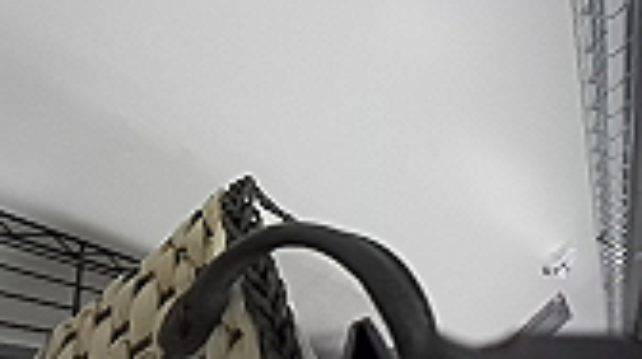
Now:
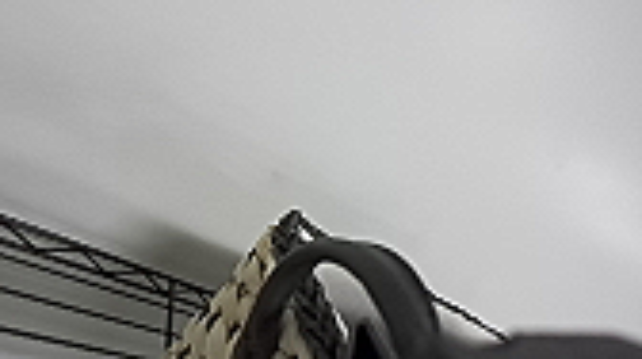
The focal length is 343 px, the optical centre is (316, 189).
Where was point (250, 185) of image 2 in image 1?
[159, 155]
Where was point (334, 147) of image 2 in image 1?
[238, 124]
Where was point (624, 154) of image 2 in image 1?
[483, 144]
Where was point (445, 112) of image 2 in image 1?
[336, 100]
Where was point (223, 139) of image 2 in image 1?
[132, 112]
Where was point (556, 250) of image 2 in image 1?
[434, 221]
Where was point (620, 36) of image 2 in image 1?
[476, 49]
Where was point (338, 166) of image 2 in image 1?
[242, 142]
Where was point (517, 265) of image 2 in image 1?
[403, 234]
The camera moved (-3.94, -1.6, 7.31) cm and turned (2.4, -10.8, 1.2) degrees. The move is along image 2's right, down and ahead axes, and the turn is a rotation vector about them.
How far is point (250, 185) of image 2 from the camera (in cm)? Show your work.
In image 1: (159, 155)
Lens distortion: small
With the camera's turn undone = (159, 155) rotated by (-2.4, 10.8, -1.2) degrees = (232, 174)
Disparity in x = 232 - 250 = -18 px
Pixels from centre = 232 - 316 = -84 px
Depth = (focal length · move right - pixels from centre · move ahead) / disparity = (343 · (-3.94) - (-84) · 7.31) / (-18) = (-1351.42 - (-614.04)) / (-18) = -737.38 / (-18) = 41.0 cm
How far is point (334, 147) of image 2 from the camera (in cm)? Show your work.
In image 1: (238, 124)
Lens distortion: small
With the camera's turn undone = (238, 124) rotated by (-2.4, 10.8, -1.2) degrees = (303, 141)
Disparity in x = 303 - 334 = -31 px
Pixels from centre = 303 - 316 = -13 px
Depth = (focal length · move right - pixels from centre · move ahead) / disparity = (343 · (-3.94) - (-13) · 7.31) / (-31) = (-1351.42 - (-95.03)) / (-31) = -1256.39 / (-31) = 40.5 cm
